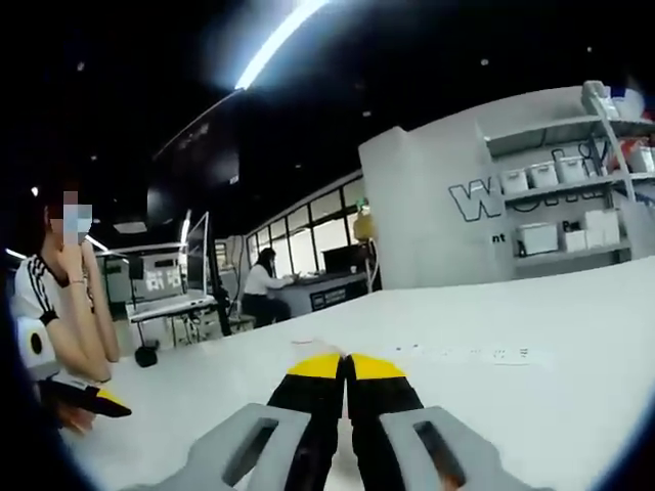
How much farther than pixel (524, 250) is pixel (351, 194) from the camera? Roughly is fine. Reply in plain English.
The gap is 2.4 metres.

If I'm looking through this camera, how far away is pixel (328, 246)? Roughly is fine. Reply in plain English.
Looks like 4.5 metres.

Guess how far pixel (202, 168) is from the lens. Roughly is fine. Reply in plain English.
0.5 metres, roughly.

Relative to the camera, is pixel (292, 297) nearer than pixel (276, 77)?
no

Straight-line distance, pixel (292, 297) to pixel (202, 168)? Roughly is fine. Reply in plain English.
My estimate is 2.0 metres.

